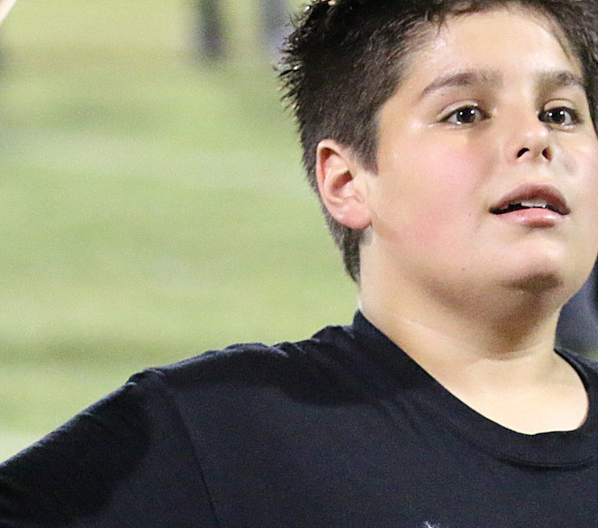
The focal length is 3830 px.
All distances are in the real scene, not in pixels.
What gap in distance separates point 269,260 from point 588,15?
10.3 metres

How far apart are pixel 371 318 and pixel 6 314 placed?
9.25 meters

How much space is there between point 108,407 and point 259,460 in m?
0.14

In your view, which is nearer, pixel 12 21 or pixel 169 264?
pixel 169 264

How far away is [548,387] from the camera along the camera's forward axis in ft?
12.1

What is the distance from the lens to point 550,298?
11.7ft

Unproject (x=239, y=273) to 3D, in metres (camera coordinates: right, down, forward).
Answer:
(-0.22, 0.04, 13.81)

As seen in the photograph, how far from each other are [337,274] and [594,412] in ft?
33.2

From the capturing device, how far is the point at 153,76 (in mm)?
22036

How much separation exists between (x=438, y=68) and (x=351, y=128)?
0.15 metres

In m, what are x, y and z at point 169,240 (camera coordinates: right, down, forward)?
(-0.51, -0.09, 15.08)

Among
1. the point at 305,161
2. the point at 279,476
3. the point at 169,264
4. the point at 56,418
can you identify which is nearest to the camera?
the point at 279,476

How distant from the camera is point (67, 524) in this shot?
3156 mm

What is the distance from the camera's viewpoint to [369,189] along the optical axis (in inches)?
145

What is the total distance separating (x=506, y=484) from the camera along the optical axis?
3.43 meters

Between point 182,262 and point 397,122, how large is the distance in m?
10.7

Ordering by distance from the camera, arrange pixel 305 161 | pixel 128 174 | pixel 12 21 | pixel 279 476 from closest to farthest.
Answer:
pixel 279 476 → pixel 305 161 → pixel 128 174 → pixel 12 21

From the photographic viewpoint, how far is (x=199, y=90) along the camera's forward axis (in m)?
21.2

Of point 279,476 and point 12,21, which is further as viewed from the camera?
point 12,21

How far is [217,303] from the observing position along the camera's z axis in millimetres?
12864

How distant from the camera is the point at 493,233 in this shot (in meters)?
3.49

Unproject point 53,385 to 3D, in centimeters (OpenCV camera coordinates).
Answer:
(-70, 35, 1094)

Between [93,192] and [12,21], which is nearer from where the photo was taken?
[93,192]
